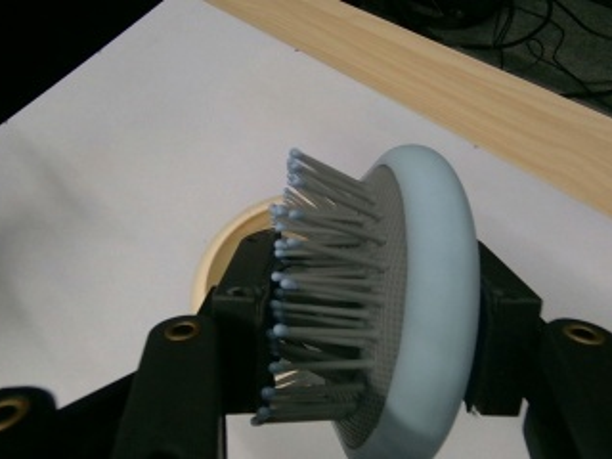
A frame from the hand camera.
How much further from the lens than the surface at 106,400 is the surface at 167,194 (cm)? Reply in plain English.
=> Around 29.3 cm deeper.
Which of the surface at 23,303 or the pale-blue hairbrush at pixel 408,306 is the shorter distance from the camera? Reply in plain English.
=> Pretty sure it's the pale-blue hairbrush at pixel 408,306.
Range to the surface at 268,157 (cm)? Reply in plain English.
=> 35.2 cm from the camera.
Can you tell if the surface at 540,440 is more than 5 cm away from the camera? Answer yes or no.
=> Yes.
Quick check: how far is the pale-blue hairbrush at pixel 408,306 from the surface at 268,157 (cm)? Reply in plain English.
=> Straight line: 29.4 cm.
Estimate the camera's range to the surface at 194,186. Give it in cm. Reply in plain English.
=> Its depth is about 35.3 cm.
